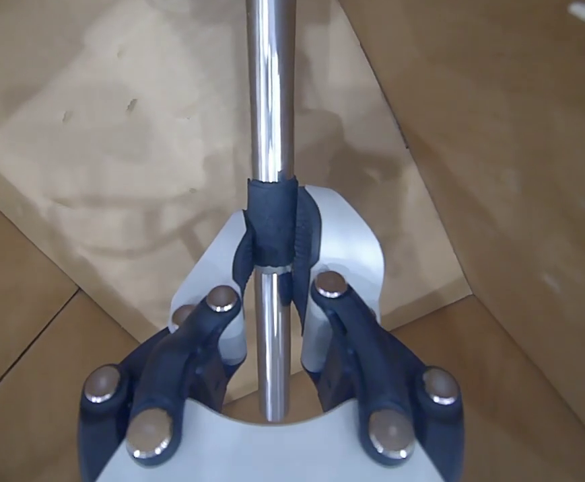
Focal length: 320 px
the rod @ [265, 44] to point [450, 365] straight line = 20 cm
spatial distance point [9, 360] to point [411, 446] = 20 cm
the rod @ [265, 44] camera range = 9 cm
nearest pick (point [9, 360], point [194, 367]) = point [194, 367]
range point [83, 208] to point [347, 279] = 16 cm
